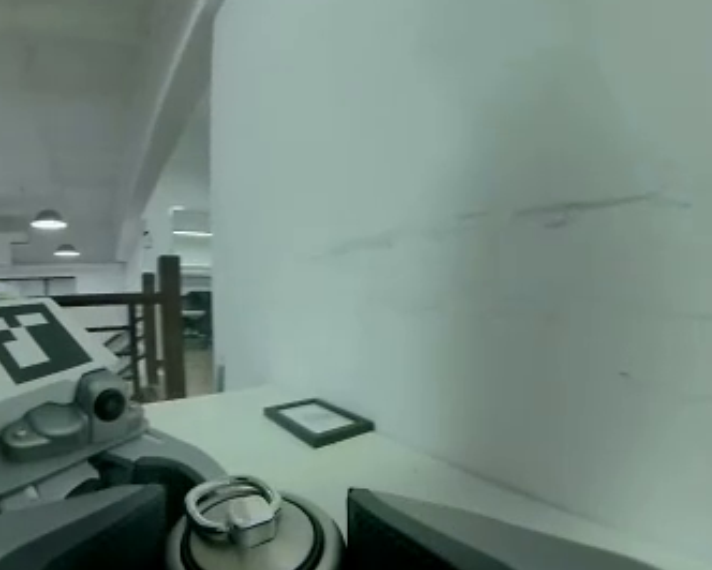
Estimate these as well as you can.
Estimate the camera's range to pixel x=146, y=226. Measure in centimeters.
It's roughly 375.5 centimeters from the lens.
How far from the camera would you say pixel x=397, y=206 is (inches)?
17.9 inches, roughly.
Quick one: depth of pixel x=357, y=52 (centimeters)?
It's about 50.0 centimeters away.
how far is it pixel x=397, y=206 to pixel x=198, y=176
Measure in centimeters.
About 430.1 centimeters.
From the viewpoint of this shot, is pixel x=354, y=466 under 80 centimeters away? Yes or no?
yes
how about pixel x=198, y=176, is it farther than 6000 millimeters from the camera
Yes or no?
no
